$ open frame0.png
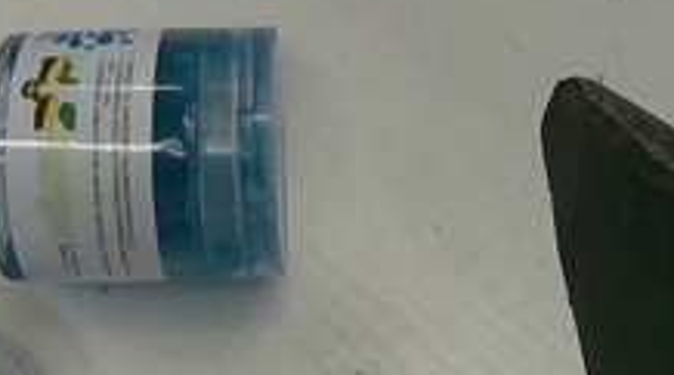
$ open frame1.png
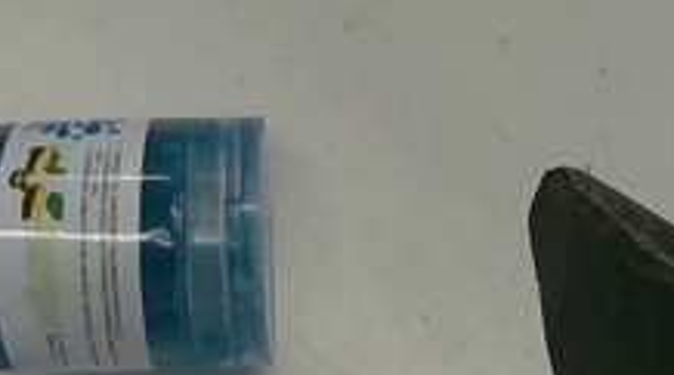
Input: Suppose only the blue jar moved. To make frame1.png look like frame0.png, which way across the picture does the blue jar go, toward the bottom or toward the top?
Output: Toward the top.
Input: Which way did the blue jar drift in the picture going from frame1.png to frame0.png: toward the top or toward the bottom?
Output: Toward the top.
